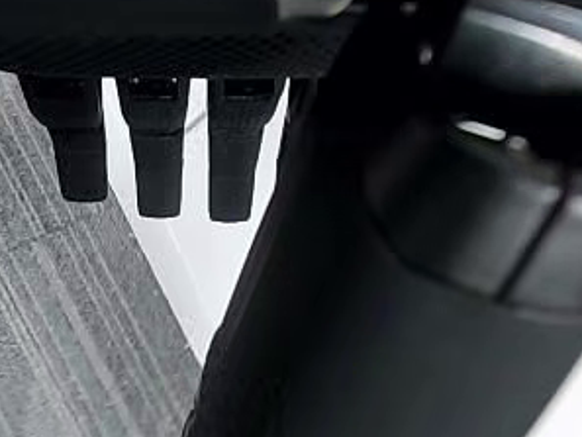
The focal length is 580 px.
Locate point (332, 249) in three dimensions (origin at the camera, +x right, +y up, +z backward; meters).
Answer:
(0.003, -0.003, -0.049)

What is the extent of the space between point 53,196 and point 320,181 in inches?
23.43

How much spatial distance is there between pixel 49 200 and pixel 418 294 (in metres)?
0.600

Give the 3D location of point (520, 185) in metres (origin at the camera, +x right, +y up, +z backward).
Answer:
(0.016, 0.002, -0.045)

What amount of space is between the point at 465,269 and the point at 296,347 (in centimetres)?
1.5

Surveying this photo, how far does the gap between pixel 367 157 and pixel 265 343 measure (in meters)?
0.019

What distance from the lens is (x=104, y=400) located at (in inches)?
22.59

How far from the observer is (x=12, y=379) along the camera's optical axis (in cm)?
52.9

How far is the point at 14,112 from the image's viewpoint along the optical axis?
583 millimetres

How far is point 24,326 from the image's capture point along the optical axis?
54.5 cm

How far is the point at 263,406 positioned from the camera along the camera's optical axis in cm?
5.5

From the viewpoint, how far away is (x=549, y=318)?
5.0 centimetres

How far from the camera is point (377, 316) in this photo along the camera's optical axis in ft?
0.160

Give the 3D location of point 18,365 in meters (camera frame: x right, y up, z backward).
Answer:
(-0.267, -0.145, -0.534)

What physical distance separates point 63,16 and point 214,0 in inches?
0.57

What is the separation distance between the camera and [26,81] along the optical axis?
100 millimetres

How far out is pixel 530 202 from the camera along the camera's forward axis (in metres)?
0.045
